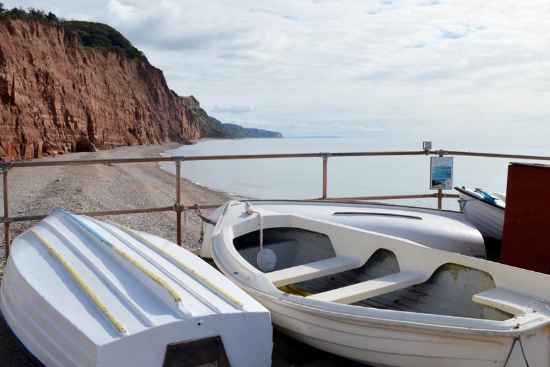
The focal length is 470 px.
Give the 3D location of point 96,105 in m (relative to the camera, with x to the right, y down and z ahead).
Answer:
(-15.56, -6.82, 40.79)

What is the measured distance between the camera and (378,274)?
12.9 ft

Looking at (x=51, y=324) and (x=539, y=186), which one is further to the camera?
(x=539, y=186)

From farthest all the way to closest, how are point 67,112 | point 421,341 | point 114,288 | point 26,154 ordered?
1. point 67,112
2. point 26,154
3. point 114,288
4. point 421,341

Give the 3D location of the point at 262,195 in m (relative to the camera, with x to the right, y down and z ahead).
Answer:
(-0.61, 0.58, 23.31)

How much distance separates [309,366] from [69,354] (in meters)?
1.48

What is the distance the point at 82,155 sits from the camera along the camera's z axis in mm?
32993

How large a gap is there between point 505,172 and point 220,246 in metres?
27.2

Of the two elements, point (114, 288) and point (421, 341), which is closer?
point (421, 341)

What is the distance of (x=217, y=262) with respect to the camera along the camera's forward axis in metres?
3.91

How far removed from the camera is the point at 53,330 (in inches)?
109

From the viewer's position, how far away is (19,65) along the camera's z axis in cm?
2842

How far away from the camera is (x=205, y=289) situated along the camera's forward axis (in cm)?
307

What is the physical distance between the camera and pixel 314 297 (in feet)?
10.2

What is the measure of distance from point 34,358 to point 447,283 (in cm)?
275

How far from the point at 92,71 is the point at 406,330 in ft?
145

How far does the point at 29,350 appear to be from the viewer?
296 cm

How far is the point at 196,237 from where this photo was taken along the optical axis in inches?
498

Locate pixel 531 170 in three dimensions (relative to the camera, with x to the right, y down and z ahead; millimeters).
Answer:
(2505, -124, 4559)

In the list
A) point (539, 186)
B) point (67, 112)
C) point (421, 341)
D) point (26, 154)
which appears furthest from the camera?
point (67, 112)

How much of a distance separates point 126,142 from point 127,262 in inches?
1896

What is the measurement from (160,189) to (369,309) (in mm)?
20946

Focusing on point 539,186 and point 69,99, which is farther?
point 69,99
